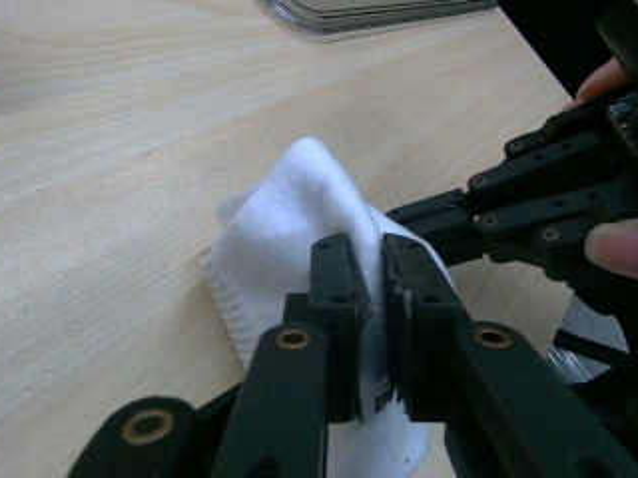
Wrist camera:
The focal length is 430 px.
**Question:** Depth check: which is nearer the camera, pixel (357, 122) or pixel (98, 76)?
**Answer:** pixel (98, 76)

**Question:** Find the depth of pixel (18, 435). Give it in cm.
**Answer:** 11.1

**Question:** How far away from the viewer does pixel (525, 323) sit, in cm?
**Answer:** 23.5

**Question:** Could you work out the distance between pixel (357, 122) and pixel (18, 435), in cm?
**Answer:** 19.4

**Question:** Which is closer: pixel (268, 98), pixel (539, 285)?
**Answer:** pixel (268, 98)

